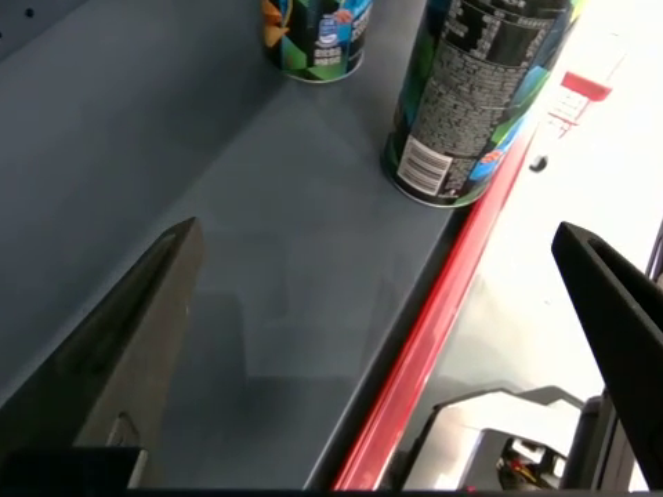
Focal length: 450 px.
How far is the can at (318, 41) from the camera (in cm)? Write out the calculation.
Actual size ≈ 6.1 cm
Opposite edges: (264, 41), (363, 41)
Size in pixels = 363 - 264 = 99 px
Depth = focal length × actual size / size in pixels = 450 × 6.1 / 99 = 27.7 cm
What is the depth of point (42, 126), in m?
0.251
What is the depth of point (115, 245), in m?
0.222
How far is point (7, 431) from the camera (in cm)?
6.6
